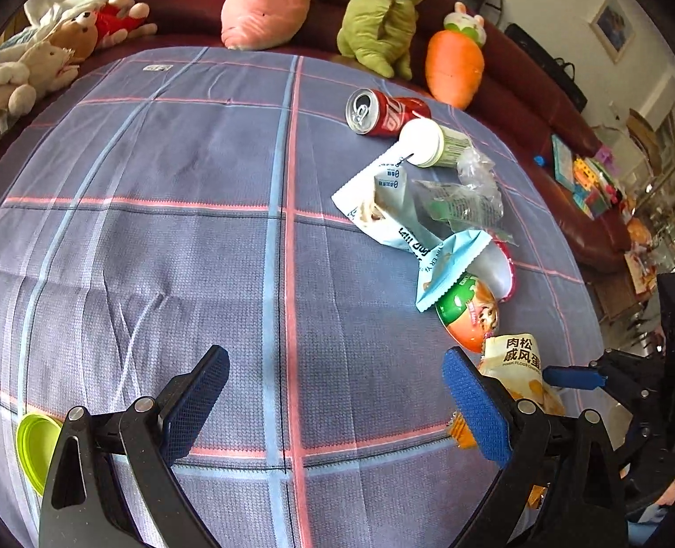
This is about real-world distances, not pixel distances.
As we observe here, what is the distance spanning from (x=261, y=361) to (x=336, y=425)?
0.168 ft

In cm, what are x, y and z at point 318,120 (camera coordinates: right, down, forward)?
(-2.0, -16.9, 26.6)

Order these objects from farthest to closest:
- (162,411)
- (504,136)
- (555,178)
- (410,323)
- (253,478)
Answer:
(555,178)
(504,136)
(410,323)
(253,478)
(162,411)

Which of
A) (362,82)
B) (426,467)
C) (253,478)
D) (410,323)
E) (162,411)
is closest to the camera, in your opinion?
(162,411)

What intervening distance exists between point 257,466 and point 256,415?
0.03 metres

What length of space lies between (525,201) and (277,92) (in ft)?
1.42

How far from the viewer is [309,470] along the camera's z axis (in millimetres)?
109

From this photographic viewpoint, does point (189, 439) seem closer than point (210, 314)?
Yes

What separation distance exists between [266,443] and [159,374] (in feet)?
0.21

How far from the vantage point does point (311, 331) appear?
14.8 cm

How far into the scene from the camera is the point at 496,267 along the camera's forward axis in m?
0.21

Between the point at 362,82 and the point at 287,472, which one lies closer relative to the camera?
the point at 287,472

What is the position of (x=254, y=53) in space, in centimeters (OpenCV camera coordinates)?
(-14.2, -38.4, 34.2)

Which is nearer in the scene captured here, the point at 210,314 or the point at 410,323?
the point at 210,314

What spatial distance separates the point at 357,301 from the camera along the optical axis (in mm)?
168

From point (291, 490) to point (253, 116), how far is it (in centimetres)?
30.6

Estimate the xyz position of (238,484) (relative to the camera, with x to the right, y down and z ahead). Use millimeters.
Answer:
(-46, 100, 94)

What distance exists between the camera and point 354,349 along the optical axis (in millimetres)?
152

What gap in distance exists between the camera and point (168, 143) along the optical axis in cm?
18.3

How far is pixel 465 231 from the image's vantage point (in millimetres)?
165

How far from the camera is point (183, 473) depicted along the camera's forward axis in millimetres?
87

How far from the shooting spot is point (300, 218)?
186 millimetres

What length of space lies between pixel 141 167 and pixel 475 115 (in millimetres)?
1132
